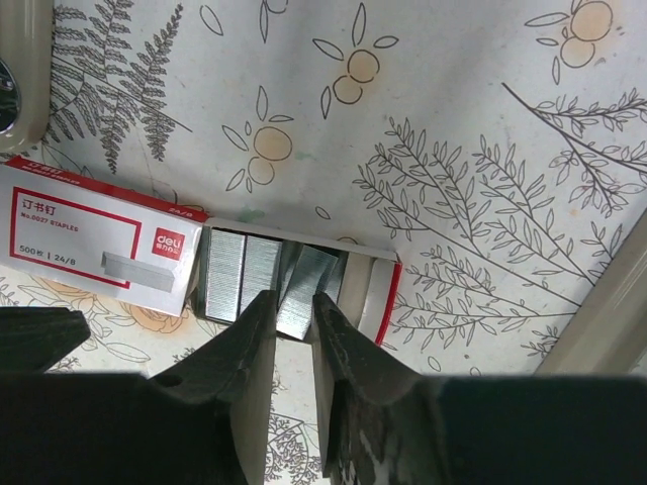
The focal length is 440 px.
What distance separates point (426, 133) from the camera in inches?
Around 5.4 inches

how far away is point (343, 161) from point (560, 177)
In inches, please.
Around 2.6 inches

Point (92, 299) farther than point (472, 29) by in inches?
Around 2.0 inches

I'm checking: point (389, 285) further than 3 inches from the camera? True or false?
True

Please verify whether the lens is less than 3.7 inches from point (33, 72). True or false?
False

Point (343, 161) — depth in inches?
Around 5.6 inches

